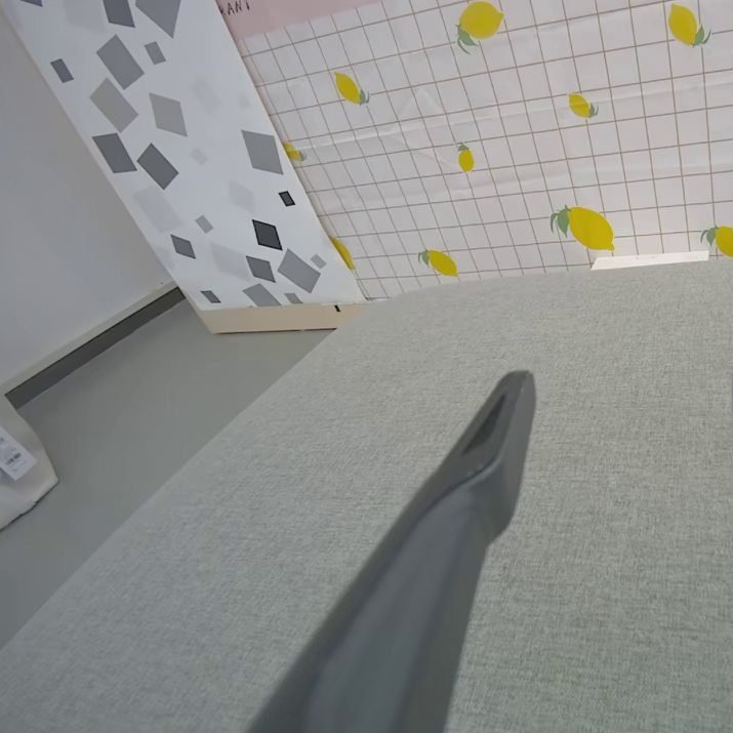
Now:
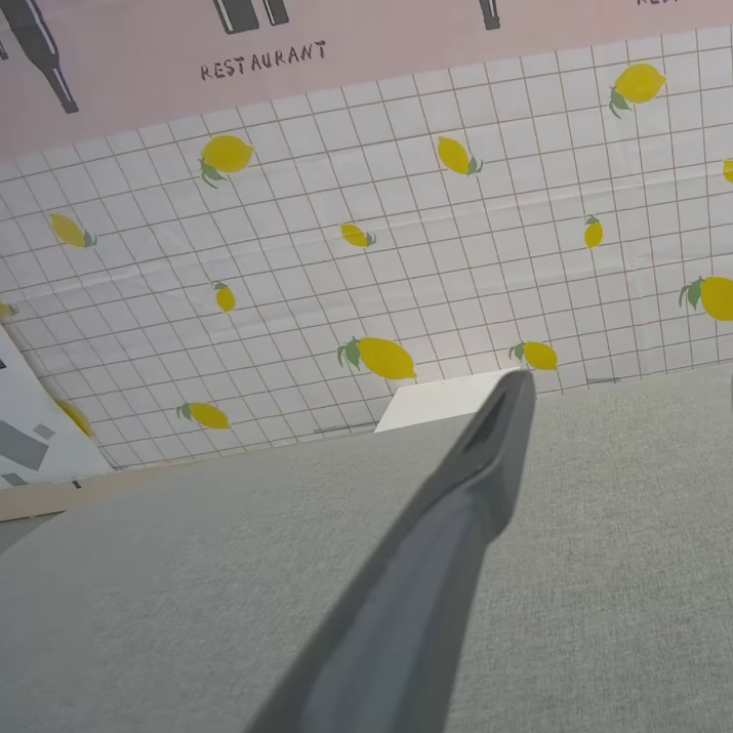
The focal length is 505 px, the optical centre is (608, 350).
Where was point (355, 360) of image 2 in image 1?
[564, 227]
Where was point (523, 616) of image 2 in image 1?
out of view
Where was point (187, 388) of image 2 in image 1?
[427, 237]
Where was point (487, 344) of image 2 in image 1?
[682, 225]
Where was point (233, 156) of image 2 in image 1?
[485, 22]
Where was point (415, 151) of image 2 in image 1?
[647, 19]
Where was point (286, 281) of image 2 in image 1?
[516, 147]
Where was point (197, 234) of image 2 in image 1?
[449, 98]
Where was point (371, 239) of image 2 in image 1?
[594, 110]
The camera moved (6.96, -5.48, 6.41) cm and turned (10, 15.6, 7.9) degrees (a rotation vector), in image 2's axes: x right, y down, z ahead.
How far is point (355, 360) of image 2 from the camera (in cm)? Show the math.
In image 1: (564, 227)
Lens distortion: small
Without the rotation = (564, 227) rotated by (-10, -15.6, -7.9) degrees = (410, 330)
Parallax in x = 410 − 355 = 55 px
Pixels from centre = 410 − 608 = -198 px
Depth = (focal length × move right − pixels from centre × move ahead) ÷ parallax = (505 × 6.96 − (-198) × 6.41) ÷ 55 = (3514.8 − (-1269.18)) ÷ 55 = 4783.98 ÷ 55 = 87.0 cm
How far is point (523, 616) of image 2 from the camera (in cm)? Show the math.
In image 1: out of view, so can't triangulate
Depth ≈ 20.6 cm
